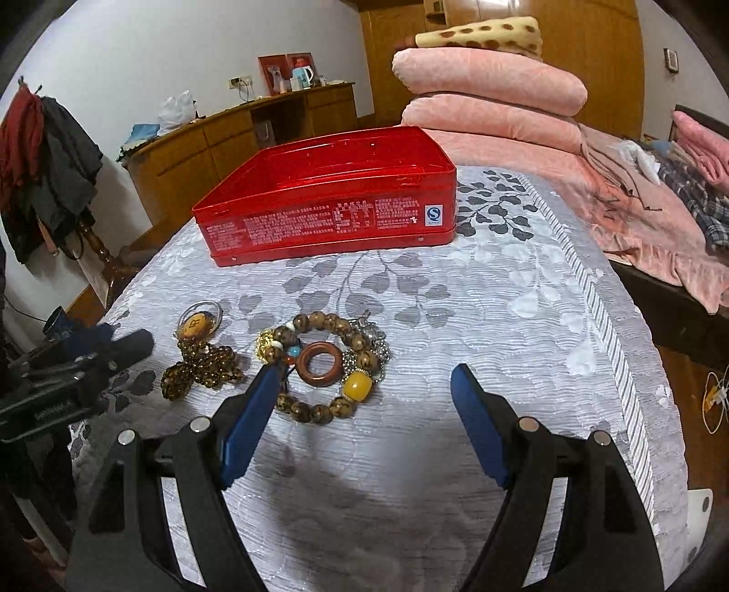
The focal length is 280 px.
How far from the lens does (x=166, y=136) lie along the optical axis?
1.017 m

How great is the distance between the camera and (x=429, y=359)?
16.0 centimetres

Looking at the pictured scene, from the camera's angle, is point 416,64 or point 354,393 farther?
point 416,64

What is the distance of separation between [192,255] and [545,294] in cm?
36.9

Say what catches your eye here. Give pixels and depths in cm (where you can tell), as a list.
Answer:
- grey leaf-patterned bedspread (479, 319): 17.6 cm
- brown bead bracelet (319, 412)
- wooden sideboard (219, 141): 133.3 cm
- open red tin box (319, 223): 22.9 cm
- amber pendant (195, 326): 19.1 cm
- brown ring (319, 364)

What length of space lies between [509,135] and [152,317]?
3.216ft

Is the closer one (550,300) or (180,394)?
(180,394)

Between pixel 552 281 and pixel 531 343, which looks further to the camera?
pixel 552 281

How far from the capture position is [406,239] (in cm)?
23.8

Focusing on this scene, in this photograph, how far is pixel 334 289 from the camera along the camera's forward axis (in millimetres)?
217

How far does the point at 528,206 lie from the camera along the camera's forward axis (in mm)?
280

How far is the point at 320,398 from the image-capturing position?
0.497 ft

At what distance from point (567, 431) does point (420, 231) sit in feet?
0.618

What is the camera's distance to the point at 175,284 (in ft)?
0.840

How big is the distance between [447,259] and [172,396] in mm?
237

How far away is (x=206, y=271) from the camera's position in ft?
0.866

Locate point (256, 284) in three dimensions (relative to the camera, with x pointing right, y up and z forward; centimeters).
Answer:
(-9.5, 1.2, 23.2)

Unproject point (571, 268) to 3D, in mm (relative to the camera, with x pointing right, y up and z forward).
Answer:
(181, 26, 197)
